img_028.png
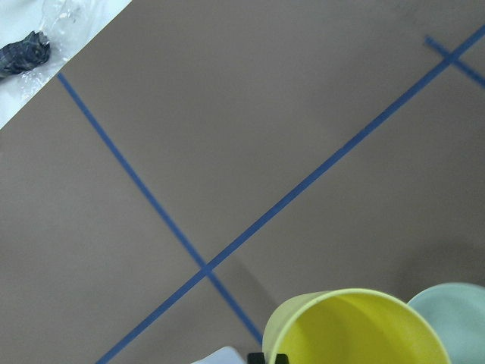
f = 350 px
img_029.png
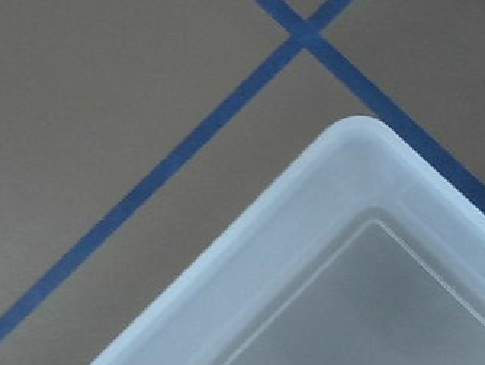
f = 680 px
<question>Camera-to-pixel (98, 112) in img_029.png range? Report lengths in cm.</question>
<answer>38</answer>
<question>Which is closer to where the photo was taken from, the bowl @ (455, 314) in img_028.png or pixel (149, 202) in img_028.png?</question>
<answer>bowl @ (455, 314) in img_028.png</answer>
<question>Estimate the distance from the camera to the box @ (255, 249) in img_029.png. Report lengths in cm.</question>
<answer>33</answer>
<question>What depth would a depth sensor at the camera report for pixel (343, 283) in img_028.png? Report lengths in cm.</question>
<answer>40</answer>
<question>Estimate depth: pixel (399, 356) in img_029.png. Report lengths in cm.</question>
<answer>30</answer>
